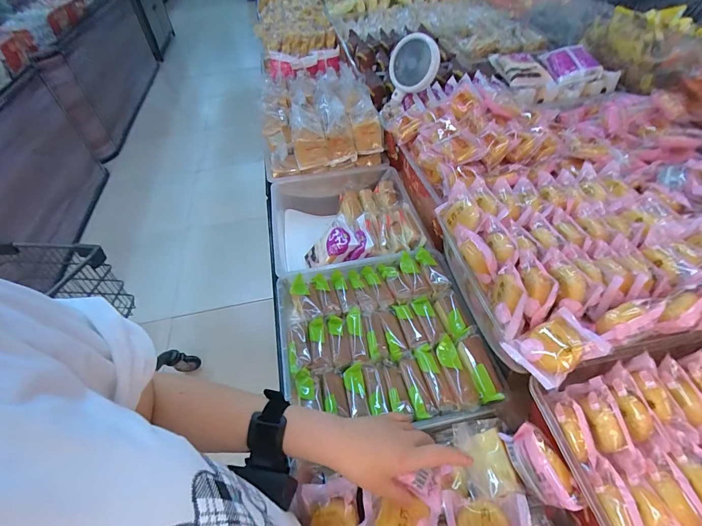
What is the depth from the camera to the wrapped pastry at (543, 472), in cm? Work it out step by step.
Edge pixels: (521, 425), (575, 511)
Real size across the line of sight ≈ 10.7 cm
Size in pixels = √((575 − 521)² + (511 − 425)²) = 102 px
Focal length ≈ 360 px
Depth = focal length × real size / size in pixels = 360 × 10.7 / 102 = 37.8 cm
